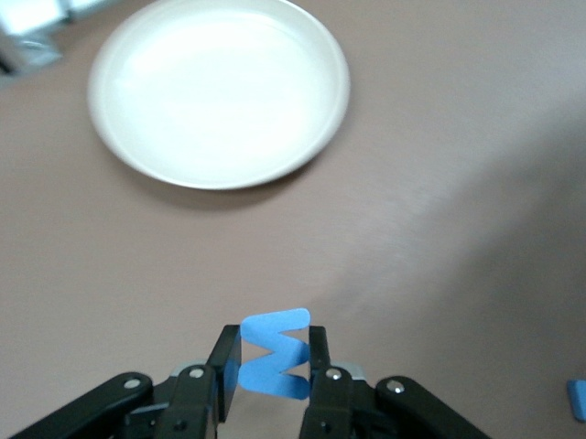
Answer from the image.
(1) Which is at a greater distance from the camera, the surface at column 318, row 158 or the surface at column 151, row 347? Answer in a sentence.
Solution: My answer is the surface at column 318, row 158.
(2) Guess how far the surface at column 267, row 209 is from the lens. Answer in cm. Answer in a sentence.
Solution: That's 27.2 cm.
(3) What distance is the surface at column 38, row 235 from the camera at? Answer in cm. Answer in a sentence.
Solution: I'd estimate 26.1 cm.
